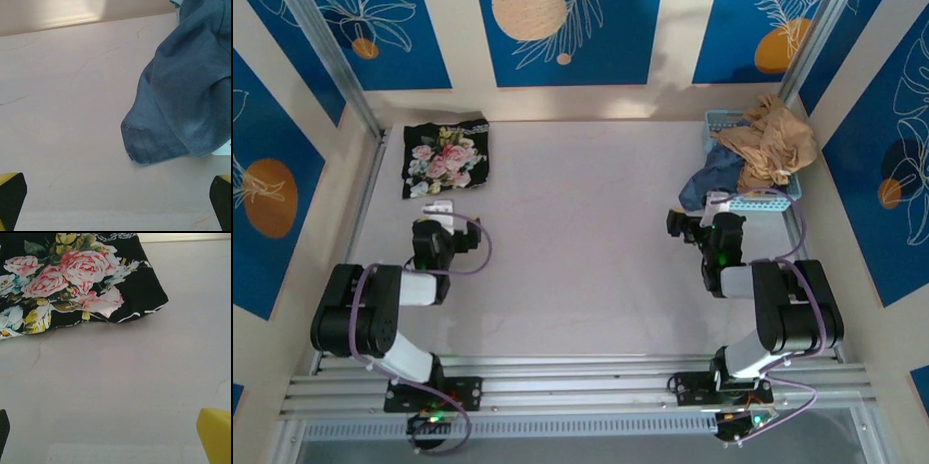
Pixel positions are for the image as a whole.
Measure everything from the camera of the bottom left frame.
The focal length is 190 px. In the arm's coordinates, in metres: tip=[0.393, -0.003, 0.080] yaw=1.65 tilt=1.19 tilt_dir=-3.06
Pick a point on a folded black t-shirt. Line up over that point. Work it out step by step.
Folded black t-shirt: pixel (65, 281)
Spot straight below the gripper: (105, 453)
Gap right in the picture ~ -0.044 m
Gap up in the picture ~ 0.186 m
Picture right, in the arm's axes = (cos(yaw), sin(yaw)) = (cos(1.65), sin(1.65)) = (-0.079, 0.997)
Picture up, in the arm's axes = (-sin(yaw), cos(yaw)) = (-0.997, -0.079)
Move = gap right * picture right + gap up * picture up = -0.044 * (-0.079, 0.997) + 0.186 * (-0.997, -0.079) = (-0.182, -0.059) m
Target = tip + move = (0.393, -0.003) + (-0.182, -0.059) = (0.211, -0.062) m
Length of the move = sqrt((-0.182)**2 + (-0.059)**2) = 0.191 m
Already lined up (within 0.02 m)? 0.191 >= 0.02, so no
